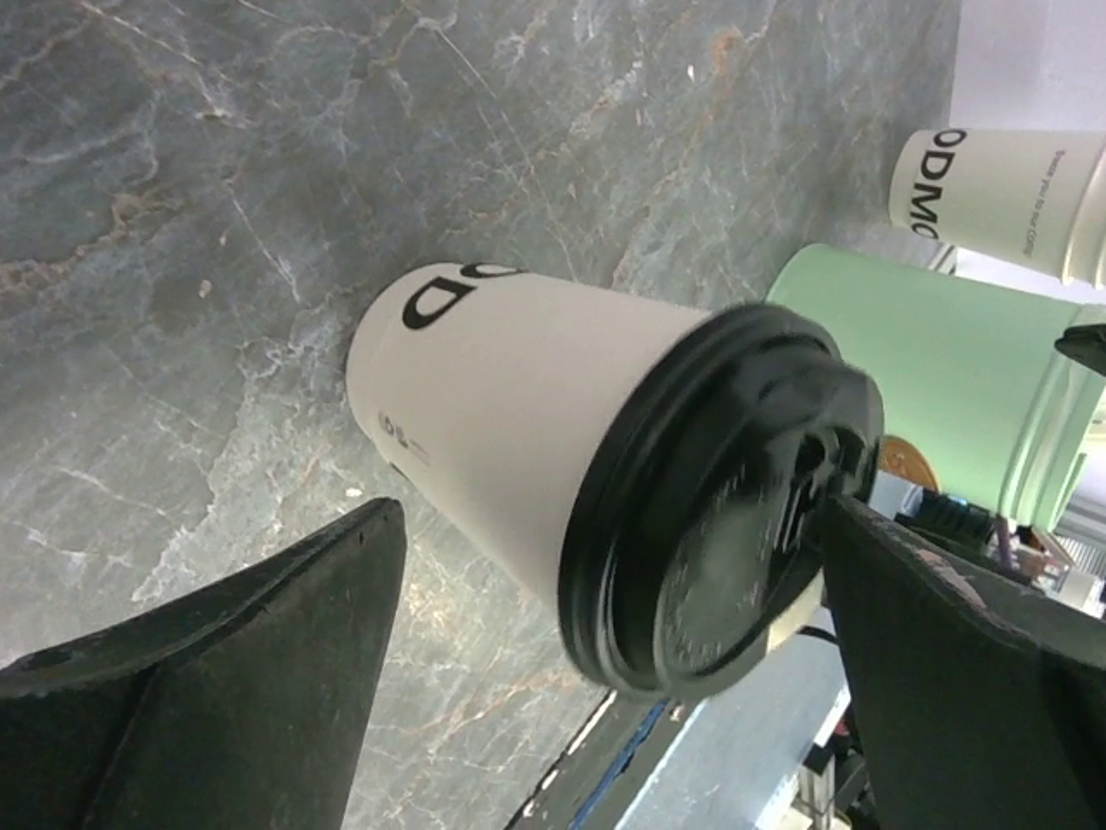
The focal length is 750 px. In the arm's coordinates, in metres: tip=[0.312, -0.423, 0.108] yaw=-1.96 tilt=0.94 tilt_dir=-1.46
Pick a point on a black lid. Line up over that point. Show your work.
Black lid: pixel (745, 427)
Spot straight below the gripper: (386, 403)
Offset right in the picture ≈ 0.009 m
Offset up in the picture ≈ 0.023 m (as if seen from straight overhead; perspective puts the point's pixel below the landing spot)
Picture right, in the arm's axes = (cos(yaw), sin(yaw)) = (cos(-1.96), sin(-1.96)) = (-0.379, -0.925)
Picture up, in the arm's axes = (-sin(yaw), cos(yaw)) = (0.925, -0.379)
Move = offset right × picture right + offset up × picture up = 0.009 × (-0.379, -0.925) + 0.023 × (0.925, -0.379) = (0.018, -0.017) m
Goal = tip + move = (0.312, -0.423) + (0.018, -0.017) = (0.330, -0.440) m
Distance to move = √(0.018² + (-0.017)²) = 0.025 m
Lined up to begin with (within 0.02 m)? 0.025 ≥ 0.02, so no
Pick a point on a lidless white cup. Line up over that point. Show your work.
Lidless white cup: pixel (991, 185)
Spot straight below the gripper: (386, 403)
Offset right in the picture ≈ 0.381 m
Offset up in the picture ≈ 0.005 m
Picture right, in the arm's axes = (cos(yaw), sin(yaw)) = (cos(-1.96), sin(-1.96)) = (-0.379, -0.925)
Picture up, in the arm's axes = (-sin(yaw), cos(yaw)) = (0.925, -0.379)
Move = offset right × picture right + offset up × picture up = 0.381 × (-0.379, -0.925) + 0.005 × (0.925, -0.379) = (-0.140, -0.354) m
Goal = tip + move = (0.312, -0.423) + (-0.140, -0.354) = (0.172, -0.777) m
Distance to move = √((-0.140)² + (-0.354)²) = 0.381 m
Lined up to begin with (within 0.02 m)? 0.381 ≥ 0.02, so no
